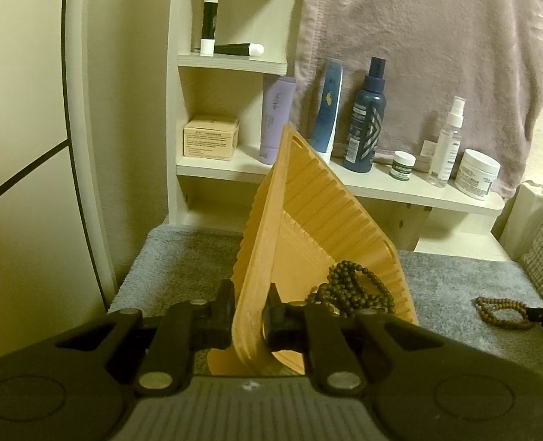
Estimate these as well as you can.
Input: Locate the orange ribbed tray with one point.
Output: x=315, y=222
Input: Locate a white shelf with one point.
Output: x=388, y=192
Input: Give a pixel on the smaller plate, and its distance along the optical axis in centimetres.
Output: No smaller plate visible.
Input: Give the pixel coordinates of a pink towel.
Output: x=431, y=46
